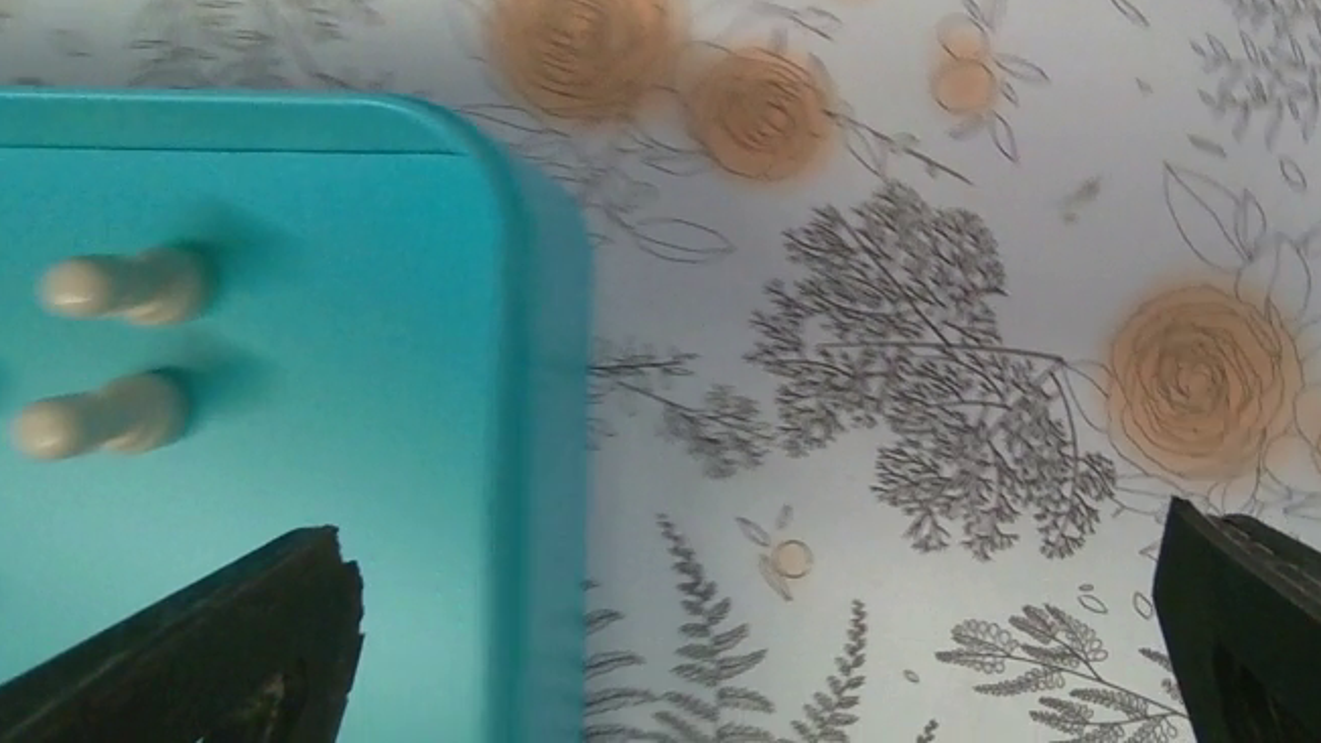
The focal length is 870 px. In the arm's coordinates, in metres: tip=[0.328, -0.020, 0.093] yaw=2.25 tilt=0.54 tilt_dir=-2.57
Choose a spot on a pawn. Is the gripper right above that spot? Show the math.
Pawn: pixel (128, 417)
Where the gripper would land: (754, 469)
Gap right in the image ≈ -0.117 m
Gap up in the image ≈ 0.012 m
Image right, in the arm's axes = (cos(yaw), sin(yaw)) = (cos(2.25), sin(2.25)) = (-0.628, 0.778)
Image up, in the arm's axes = (-sin(yaw), cos(yaw)) = (-0.778, -0.628)
Move = gap right · image right + gap up · image up = -0.117 · (-0.628, 0.778) + 0.012 · (-0.778, -0.628) = (0.064, -0.099) m
Goal = tip + move = (0.328, -0.020) + (0.064, -0.099) = (0.392, -0.119) m
Length of the move = √(0.064² + (-0.099)²) = 0.118 m
Lined up (within 0.02 m)? 0.118 ≥ 0.02, so no
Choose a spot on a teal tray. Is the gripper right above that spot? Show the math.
Teal tray: pixel (378, 358)
Where the gripper would land: (754, 469)
Gap right in the image ≈ -0.076 m
Gap up in the image ≈ 0.023 m
Image right, in the arm's axes = (cos(yaw), sin(yaw)) = (cos(2.25), sin(2.25)) = (-0.628, 0.778)
Image up, in the arm's axes = (-sin(yaw), cos(yaw)) = (-0.778, -0.628)
Move = gap right · image right + gap up · image up = -0.076 · (-0.628, 0.778) + 0.023 · (-0.778, -0.628) = (0.030, -0.074) m
Goal = tip + move = (0.328, -0.020) + (0.030, -0.074) = (0.358, -0.094) m
Length of the move = √(0.030² + (-0.074)²) = 0.080 m
Lined up (within 0.02 m)? 0.080 ≥ 0.02, so no
